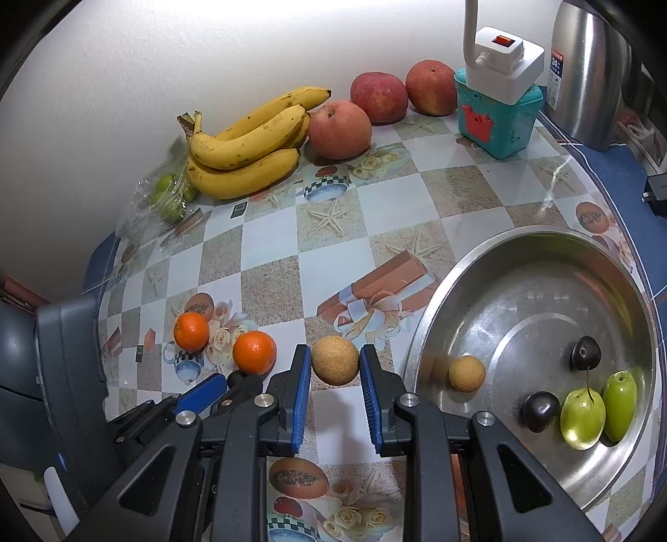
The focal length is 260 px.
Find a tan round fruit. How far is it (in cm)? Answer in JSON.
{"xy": [334, 356], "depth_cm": 11.9}
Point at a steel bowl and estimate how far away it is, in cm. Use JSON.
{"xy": [515, 305], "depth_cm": 15.9}
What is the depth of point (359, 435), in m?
0.17
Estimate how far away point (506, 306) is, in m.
0.16
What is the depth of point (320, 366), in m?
0.12
